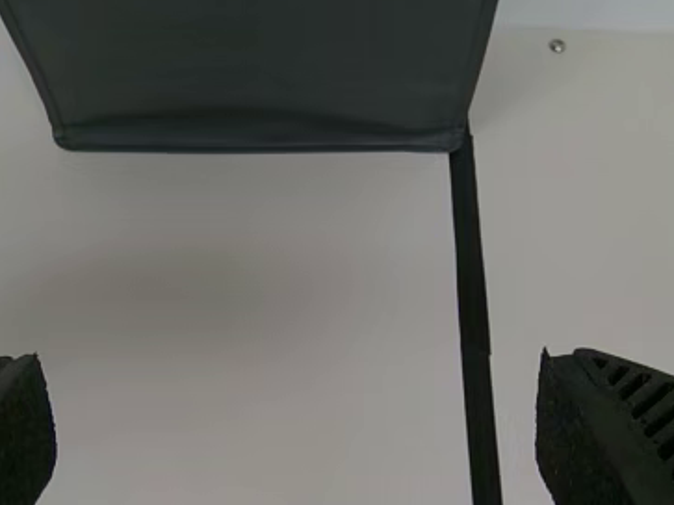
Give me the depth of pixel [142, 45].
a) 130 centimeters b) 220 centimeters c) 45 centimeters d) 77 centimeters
c)
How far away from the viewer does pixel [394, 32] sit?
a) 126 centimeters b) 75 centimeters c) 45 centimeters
c)
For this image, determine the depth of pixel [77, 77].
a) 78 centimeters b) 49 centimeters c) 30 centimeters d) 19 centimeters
b)
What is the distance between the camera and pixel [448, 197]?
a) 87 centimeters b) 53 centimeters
b)
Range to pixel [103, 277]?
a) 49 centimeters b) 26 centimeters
a)
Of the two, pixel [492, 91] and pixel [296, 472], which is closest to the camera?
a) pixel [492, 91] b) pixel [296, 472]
b)
